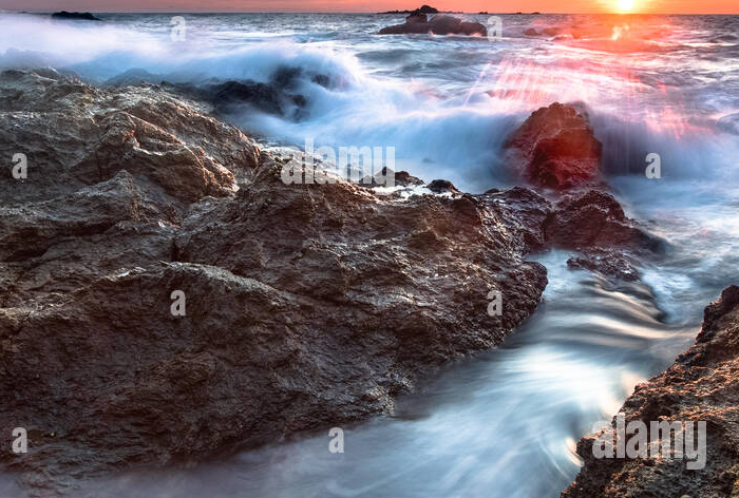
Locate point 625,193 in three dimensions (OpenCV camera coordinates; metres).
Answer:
(3.72, -0.82, 10.10)

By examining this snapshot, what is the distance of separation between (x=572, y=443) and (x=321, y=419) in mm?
1537

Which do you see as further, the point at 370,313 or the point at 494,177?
the point at 494,177

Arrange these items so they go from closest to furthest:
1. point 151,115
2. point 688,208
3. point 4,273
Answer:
1. point 4,273
2. point 151,115
3. point 688,208

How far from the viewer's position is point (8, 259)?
13.8ft

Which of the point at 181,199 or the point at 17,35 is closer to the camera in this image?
the point at 181,199

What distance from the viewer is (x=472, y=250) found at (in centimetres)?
523

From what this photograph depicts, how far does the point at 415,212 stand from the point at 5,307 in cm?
281

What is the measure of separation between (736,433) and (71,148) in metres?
5.04

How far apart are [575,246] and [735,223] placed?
3.15 meters

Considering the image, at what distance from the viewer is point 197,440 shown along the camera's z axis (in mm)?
3420

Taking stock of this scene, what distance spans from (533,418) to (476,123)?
8.73 metres

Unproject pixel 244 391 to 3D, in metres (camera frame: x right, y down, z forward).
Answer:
(-0.66, 0.75, 3.58)

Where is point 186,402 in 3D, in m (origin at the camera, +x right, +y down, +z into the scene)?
(-0.94, 0.78, 3.47)

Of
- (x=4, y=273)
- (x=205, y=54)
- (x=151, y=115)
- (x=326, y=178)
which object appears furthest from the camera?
(x=205, y=54)

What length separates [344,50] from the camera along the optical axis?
27.4 m

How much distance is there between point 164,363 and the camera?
355 cm

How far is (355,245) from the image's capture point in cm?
457

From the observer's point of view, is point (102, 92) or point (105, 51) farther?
point (105, 51)

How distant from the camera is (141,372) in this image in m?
3.51

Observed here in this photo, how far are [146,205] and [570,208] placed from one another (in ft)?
14.8

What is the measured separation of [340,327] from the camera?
408 cm

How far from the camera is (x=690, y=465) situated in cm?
249
